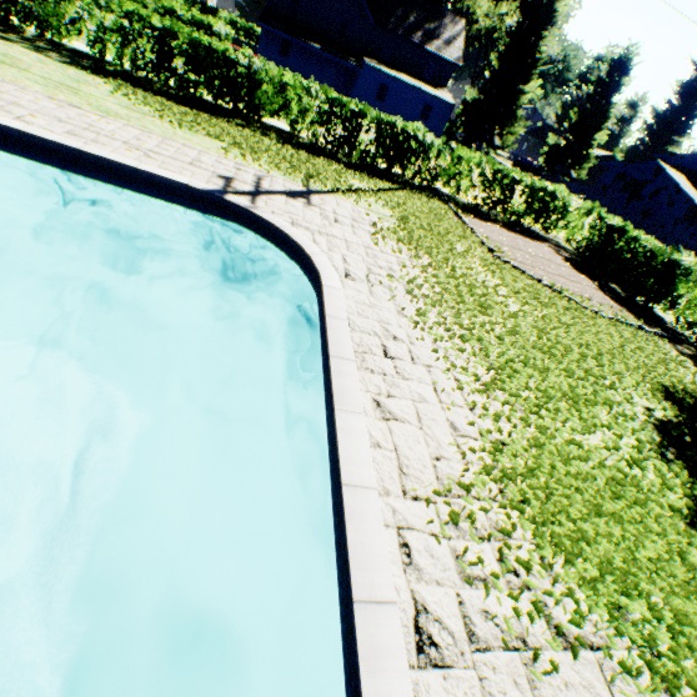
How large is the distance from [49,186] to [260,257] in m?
3.67

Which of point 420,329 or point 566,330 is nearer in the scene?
point 420,329

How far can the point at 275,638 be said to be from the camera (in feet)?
13.9

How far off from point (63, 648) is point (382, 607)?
3.52 metres

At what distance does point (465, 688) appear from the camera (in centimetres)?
239

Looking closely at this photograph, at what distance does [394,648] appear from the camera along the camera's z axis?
2388mm

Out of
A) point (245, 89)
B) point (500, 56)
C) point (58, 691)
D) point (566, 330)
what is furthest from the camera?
point (500, 56)

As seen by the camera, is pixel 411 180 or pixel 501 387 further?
pixel 411 180

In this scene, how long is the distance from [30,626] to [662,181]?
2312 inches

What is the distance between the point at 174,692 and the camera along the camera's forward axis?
395cm

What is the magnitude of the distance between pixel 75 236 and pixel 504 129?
39240mm

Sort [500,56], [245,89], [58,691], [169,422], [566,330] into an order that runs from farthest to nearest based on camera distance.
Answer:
1. [500,56]
2. [245,89]
3. [566,330]
4. [169,422]
5. [58,691]

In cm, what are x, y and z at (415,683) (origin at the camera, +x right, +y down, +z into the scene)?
(39, 194, 232)

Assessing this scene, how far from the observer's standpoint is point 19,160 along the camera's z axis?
6628 millimetres

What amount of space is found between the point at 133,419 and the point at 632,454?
7.21 meters

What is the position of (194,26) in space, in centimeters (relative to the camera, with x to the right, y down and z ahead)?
(-945, -1974, 2457)

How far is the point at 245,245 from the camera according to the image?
24.8 feet

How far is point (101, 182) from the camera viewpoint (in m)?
6.94

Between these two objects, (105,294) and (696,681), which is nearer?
(696,681)

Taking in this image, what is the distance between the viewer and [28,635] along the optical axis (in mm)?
3942

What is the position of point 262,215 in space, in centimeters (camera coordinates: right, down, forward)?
(-152, -237, 712)

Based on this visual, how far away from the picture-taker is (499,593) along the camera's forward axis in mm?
2956

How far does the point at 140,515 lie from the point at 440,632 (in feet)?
13.8
